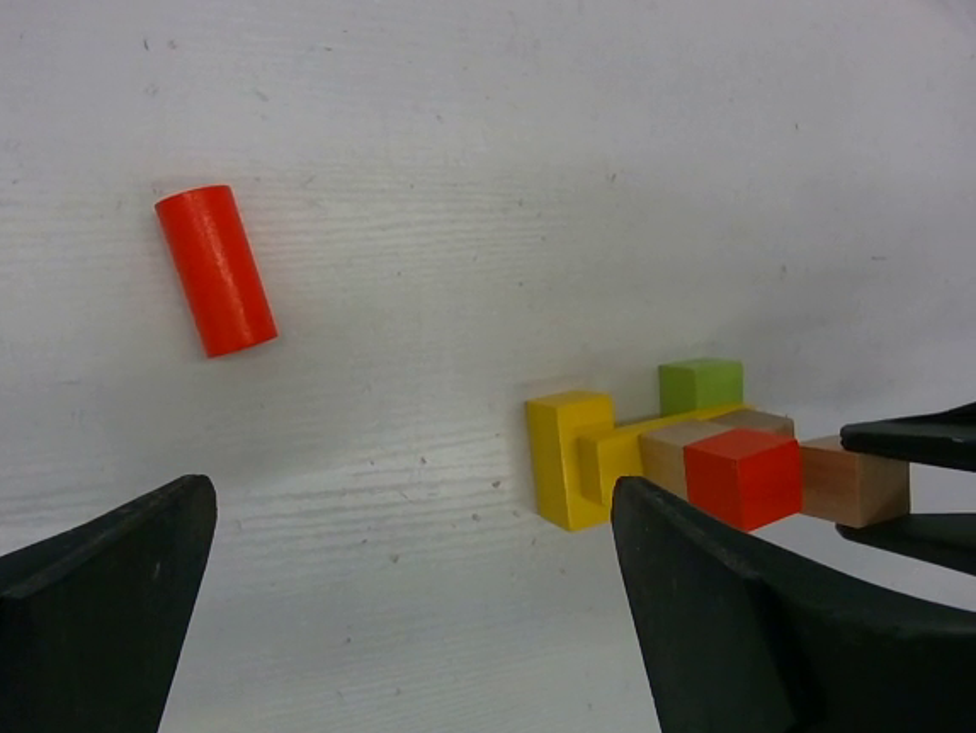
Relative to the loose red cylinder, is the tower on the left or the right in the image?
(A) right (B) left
(A) right

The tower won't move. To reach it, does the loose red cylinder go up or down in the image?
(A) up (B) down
(B) down

